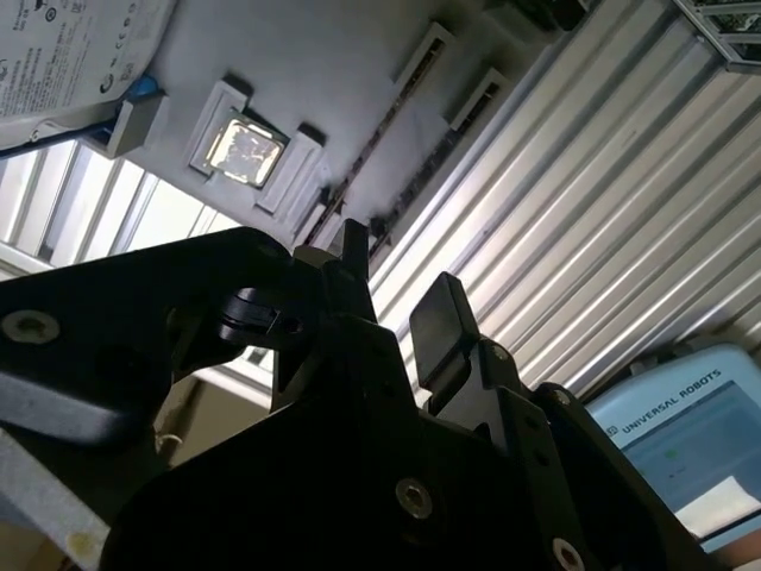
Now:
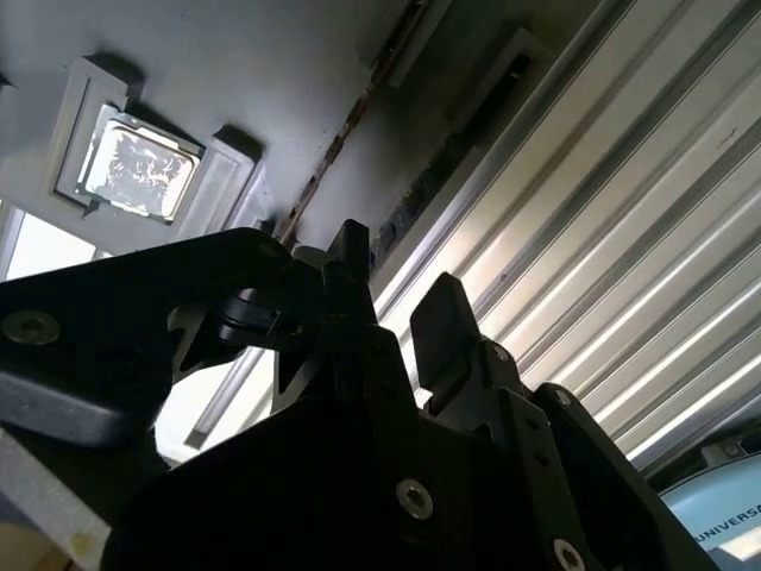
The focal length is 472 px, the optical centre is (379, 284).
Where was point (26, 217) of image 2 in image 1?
[160, 183]
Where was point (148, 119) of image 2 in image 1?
[254, 118]
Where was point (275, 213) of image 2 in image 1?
[330, 183]
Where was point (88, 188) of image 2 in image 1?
[212, 163]
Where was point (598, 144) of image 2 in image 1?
[546, 140]
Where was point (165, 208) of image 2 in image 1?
[259, 178]
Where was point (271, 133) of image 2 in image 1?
[332, 129]
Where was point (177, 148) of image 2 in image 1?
[271, 137]
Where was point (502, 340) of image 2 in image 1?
[483, 279]
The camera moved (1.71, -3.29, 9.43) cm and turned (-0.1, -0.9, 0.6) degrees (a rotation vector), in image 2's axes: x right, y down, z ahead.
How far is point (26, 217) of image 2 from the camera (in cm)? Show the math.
In image 1: (160, 183)
Lens distortion: small
Without the rotation = (160, 183) rotated by (0.1, 0.9, -0.6) degrees = (168, 185)
Parallax in x = 168 - 26 = 142 px
Pixels from centre = 168 - 379 = -211 px
Depth = (focal length * move right - pixels from centre * move ahead) / parallax = (472 * 1.71 - (-211) * 9.43) / 142 = (807.12 - (-1989.73)) / 142 = 2796.85 / 142 = 19.7 cm
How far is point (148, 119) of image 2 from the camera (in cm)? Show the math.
In image 1: (254, 118)
Lens distortion: small
Without the rotation = (254, 118) rotated by (0.1, 0.9, -0.6) degrees = (260, 119)
Parallax in x = 260 - 148 = 112 px
Pixels from centre = 260 - 379 = -119 px
Depth = (focal length * move right - pixels from centre * move ahead) / parallax = (472 * 1.71 - (-119) * 9.43) / 112 = (807.12 - (-1122.17)) / 112 = 1929.29 / 112 = 17.2 cm
